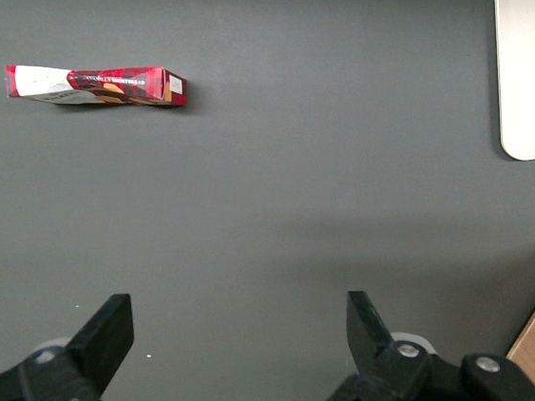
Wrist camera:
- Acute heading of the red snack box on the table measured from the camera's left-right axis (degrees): 2
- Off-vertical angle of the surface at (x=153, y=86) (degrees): 85
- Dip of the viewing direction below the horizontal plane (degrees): 79
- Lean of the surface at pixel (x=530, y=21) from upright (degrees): 90
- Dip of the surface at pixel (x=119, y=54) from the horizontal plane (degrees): 0
